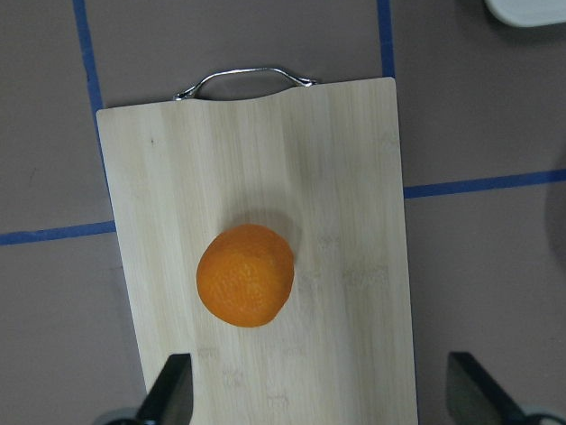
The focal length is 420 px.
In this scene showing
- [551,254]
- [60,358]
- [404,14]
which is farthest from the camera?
[60,358]

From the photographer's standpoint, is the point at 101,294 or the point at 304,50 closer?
the point at 304,50

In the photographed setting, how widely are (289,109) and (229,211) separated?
9.7cm

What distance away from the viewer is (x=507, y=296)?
1.197 ft

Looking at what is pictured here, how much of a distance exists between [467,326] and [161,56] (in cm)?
34.8

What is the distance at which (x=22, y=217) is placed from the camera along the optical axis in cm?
36.6

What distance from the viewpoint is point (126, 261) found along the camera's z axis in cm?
36.4

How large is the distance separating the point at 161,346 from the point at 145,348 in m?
0.015

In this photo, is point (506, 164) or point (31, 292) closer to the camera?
point (506, 164)

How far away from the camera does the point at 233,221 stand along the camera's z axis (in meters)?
0.353

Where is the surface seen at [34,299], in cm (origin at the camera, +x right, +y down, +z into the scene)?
(-22.6, 7.9, 38.0)

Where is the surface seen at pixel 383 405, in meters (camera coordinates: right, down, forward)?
(0.091, 0.175, 0.378)

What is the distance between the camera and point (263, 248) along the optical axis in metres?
0.293

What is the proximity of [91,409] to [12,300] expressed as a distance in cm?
12.8

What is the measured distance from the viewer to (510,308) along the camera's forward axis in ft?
1.204

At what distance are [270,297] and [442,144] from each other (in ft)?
0.615

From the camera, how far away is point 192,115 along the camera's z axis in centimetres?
34.0

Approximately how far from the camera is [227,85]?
33.8cm

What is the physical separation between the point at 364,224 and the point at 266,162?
0.316 ft

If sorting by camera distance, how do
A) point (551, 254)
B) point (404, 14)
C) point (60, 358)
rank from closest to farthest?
1. point (404, 14)
2. point (551, 254)
3. point (60, 358)

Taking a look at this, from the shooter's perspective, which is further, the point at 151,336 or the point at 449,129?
the point at 151,336

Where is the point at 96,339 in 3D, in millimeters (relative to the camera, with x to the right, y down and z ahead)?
(-172, 118, 386)

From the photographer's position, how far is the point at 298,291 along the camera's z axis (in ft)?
1.190
